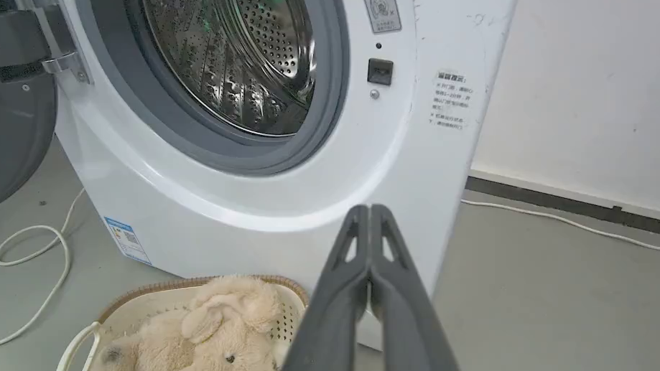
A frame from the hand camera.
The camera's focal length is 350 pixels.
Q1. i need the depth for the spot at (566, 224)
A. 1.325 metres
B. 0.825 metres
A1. B

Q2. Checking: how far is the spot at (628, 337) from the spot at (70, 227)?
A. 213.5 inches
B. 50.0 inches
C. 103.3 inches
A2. B

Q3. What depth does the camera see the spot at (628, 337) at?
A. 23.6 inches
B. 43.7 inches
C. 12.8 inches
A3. A

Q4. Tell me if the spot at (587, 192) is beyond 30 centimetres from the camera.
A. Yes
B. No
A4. A

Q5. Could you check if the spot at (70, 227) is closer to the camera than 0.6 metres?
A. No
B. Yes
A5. A

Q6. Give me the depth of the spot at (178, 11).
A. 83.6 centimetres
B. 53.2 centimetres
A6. B

